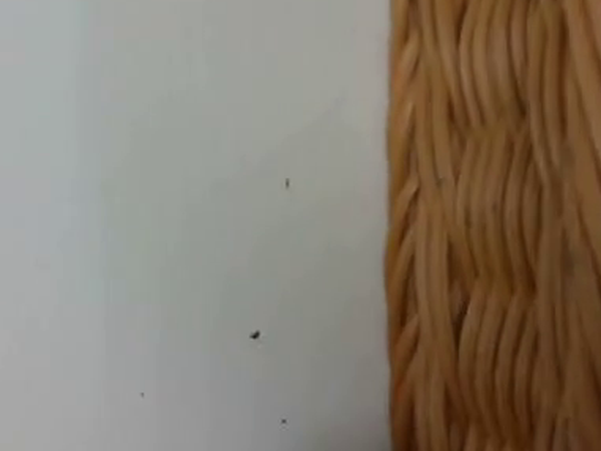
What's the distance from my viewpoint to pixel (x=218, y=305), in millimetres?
about 156 mm
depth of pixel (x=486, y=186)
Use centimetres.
about 15 cm
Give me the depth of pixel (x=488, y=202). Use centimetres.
about 15 cm
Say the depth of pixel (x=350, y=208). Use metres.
about 0.17 m
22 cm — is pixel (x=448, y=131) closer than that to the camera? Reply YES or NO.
YES
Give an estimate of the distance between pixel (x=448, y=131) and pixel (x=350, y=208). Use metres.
about 0.02 m
